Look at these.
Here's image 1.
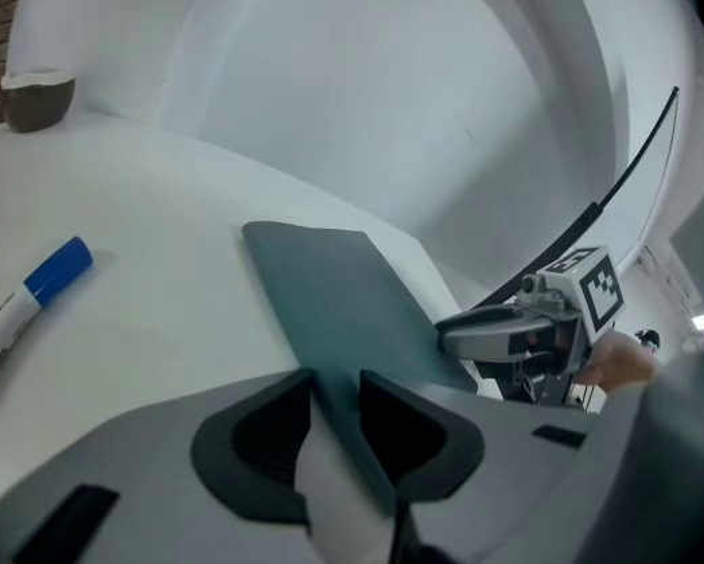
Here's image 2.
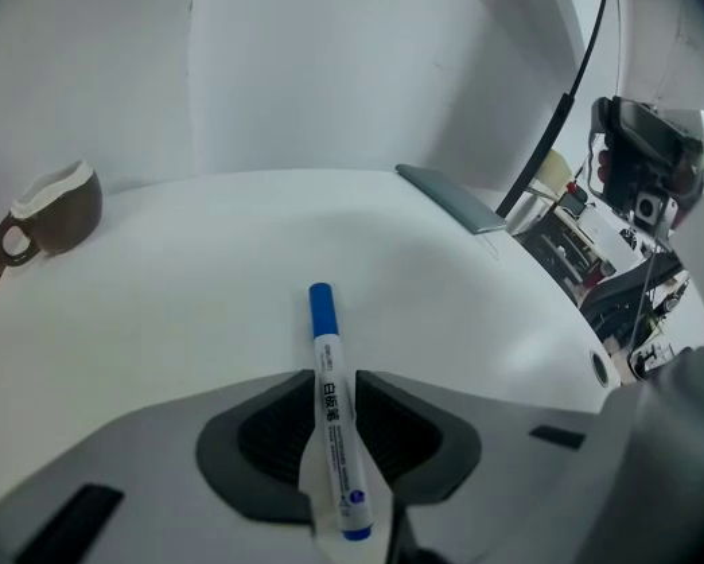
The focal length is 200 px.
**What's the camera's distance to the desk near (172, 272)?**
about 0.126 m

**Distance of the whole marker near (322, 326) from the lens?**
about 0.125 m

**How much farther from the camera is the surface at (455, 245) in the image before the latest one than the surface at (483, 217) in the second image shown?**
0.445 m

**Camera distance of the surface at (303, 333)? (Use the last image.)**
about 0.129 m

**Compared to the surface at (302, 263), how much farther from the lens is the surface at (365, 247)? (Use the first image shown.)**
about 0.062 m

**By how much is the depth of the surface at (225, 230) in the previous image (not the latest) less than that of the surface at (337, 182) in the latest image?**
0.150 m

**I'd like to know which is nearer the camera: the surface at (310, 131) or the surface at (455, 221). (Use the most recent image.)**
the surface at (455, 221)

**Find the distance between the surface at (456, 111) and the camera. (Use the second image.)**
about 0.540 m

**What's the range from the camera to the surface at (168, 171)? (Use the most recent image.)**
about 0.189 m

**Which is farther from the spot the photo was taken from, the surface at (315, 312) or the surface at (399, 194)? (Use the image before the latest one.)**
the surface at (399, 194)

